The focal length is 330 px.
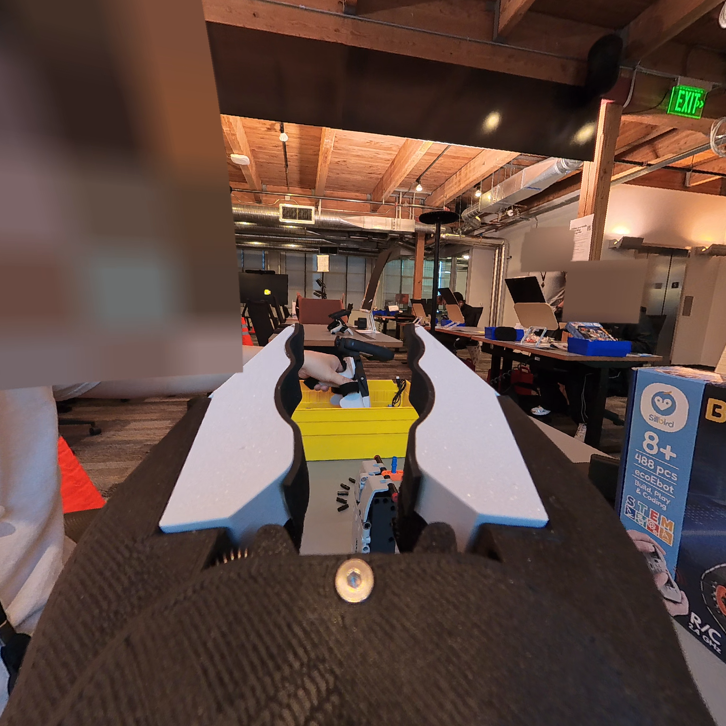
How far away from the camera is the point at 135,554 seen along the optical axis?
58 millimetres

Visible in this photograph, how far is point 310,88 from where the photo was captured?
2391mm

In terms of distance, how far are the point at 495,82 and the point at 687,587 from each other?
11.773 ft

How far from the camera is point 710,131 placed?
3266mm

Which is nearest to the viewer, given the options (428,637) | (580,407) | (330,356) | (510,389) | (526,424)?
(428,637)

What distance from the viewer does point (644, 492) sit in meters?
0.331

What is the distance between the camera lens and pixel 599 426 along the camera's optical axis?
2281 millimetres

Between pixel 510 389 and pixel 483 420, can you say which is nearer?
pixel 483 420

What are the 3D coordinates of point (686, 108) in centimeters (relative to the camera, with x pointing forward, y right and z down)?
(296.8, 297.7, -235.2)

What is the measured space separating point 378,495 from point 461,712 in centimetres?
28.0

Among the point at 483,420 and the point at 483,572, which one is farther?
the point at 483,420

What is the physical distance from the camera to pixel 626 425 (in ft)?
1.139

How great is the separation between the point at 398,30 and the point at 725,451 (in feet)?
11.454

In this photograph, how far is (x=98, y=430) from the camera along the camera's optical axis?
232.2 cm

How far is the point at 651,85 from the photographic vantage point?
9.632ft

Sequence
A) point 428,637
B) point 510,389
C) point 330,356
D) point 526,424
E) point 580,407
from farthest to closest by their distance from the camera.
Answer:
point 510,389
point 580,407
point 330,356
point 526,424
point 428,637

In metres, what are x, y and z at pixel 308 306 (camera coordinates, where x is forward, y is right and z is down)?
(2.953, -0.495, -0.522)

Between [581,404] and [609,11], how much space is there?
3234 mm

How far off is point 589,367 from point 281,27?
130.81 inches

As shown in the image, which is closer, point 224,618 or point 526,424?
point 224,618

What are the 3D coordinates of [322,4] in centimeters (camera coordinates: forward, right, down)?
(237.0, -30.4, -269.4)

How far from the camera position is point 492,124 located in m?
2.751

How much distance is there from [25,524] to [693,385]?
59.1 cm
